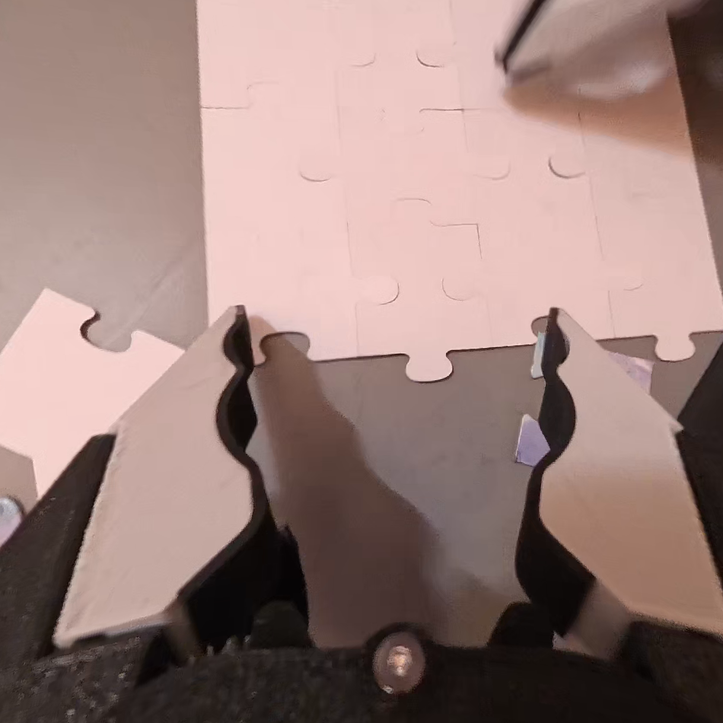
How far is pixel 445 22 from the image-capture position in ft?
0.592

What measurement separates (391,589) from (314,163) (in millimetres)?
145

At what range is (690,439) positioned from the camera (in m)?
0.081

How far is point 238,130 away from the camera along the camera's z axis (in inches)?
6.67

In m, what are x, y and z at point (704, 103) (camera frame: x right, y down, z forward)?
(0.142, -0.106, 0.182)

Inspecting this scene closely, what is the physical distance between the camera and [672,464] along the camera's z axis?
0.251 feet

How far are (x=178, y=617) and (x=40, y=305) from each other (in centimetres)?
13.0

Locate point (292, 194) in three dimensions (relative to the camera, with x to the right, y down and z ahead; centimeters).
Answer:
(-2.2, -5.8, 16.7)

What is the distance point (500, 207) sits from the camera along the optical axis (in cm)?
17.1

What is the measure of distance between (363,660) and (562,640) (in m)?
0.048

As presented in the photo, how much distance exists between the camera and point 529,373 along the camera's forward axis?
0.163m

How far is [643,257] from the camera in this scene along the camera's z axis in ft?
0.561

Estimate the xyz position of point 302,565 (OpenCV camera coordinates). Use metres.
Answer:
(-0.017, 0.063, 0.151)

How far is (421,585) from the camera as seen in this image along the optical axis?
0.151m

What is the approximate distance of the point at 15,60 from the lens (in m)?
0.169
